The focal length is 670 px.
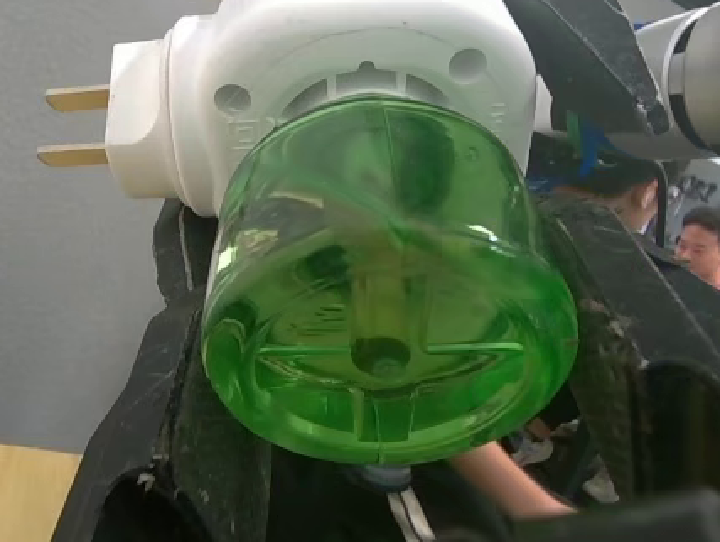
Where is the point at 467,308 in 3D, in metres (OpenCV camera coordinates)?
(0.012, 0.004, 0.074)

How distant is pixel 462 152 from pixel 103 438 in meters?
0.052

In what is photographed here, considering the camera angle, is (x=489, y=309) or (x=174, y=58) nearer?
(x=489, y=309)

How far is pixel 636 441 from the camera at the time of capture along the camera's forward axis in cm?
6.8

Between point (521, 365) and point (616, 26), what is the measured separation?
0.083 m

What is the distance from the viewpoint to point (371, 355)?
79 mm

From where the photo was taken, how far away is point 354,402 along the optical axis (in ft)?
0.273

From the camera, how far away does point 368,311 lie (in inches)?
2.93

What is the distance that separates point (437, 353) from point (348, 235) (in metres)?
0.020

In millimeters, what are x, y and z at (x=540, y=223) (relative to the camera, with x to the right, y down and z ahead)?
(22, -6, 80)

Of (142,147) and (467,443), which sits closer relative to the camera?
(467,443)

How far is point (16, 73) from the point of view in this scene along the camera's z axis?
0.521 meters

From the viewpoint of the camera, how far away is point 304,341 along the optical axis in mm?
76

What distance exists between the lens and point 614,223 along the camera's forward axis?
86mm

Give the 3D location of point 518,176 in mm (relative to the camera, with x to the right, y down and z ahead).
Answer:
(20, -12, 86)

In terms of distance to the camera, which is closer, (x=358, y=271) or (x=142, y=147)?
(x=358, y=271)

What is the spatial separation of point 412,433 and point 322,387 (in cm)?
1.4

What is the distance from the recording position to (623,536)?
59 mm

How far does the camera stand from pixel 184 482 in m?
0.066

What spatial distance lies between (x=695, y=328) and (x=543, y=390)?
19 millimetres

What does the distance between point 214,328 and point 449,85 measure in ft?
0.173
